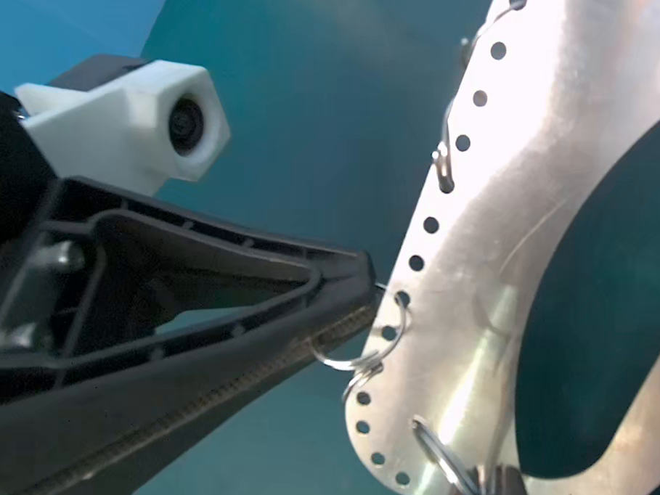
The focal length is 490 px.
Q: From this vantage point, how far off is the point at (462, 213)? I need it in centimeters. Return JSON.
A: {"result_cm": 11.5}
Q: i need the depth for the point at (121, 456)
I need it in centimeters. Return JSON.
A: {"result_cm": 11.7}
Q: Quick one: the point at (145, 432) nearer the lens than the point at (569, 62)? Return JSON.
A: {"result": false}
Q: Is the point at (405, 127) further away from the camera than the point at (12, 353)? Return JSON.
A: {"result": true}
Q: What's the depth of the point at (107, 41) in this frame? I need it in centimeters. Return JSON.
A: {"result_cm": 62.6}
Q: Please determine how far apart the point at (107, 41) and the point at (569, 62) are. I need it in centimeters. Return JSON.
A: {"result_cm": 62.9}
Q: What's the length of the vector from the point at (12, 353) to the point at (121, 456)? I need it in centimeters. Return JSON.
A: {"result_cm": 2.7}
